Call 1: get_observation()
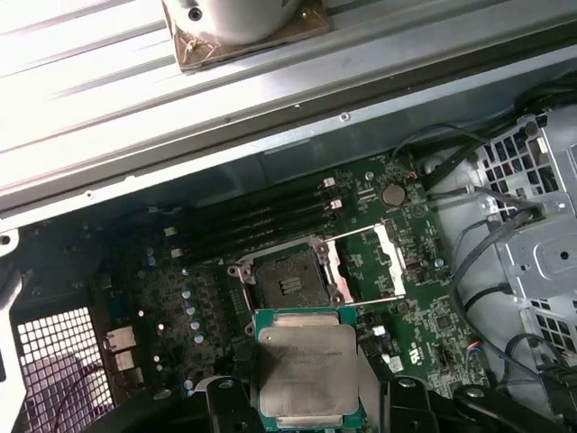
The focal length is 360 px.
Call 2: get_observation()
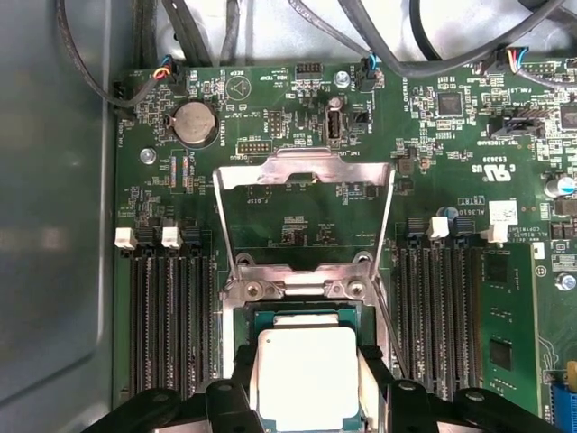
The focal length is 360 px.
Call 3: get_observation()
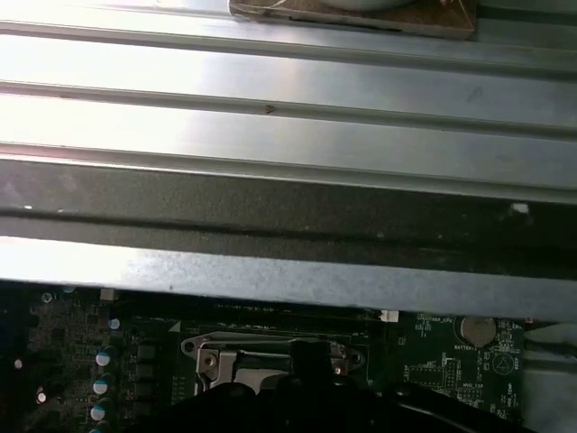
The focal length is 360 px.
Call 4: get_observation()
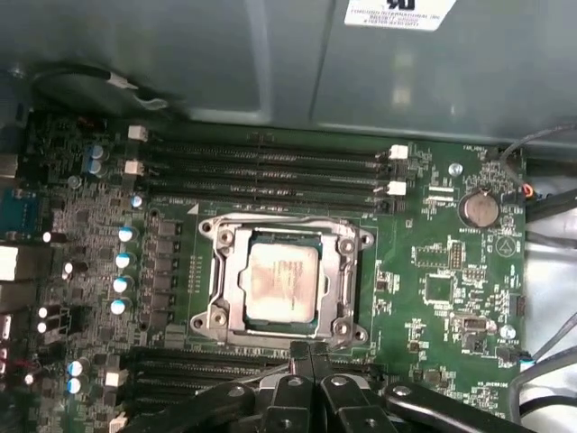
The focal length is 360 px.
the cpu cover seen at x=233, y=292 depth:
20 cm
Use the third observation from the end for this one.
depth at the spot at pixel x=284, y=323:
16 cm
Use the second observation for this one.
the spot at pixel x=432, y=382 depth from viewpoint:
16 cm
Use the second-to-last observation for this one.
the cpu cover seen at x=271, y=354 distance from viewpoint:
20 cm
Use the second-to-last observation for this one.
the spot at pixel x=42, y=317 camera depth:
20 cm
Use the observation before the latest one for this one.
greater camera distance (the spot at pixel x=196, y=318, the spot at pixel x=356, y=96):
the spot at pixel x=356, y=96
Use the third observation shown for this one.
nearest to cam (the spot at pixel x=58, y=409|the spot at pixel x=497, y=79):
the spot at pixel x=58, y=409
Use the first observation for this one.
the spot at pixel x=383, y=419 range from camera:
10 cm
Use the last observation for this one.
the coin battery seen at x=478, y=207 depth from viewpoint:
21 cm
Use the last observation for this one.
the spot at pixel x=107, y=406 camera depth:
20 cm
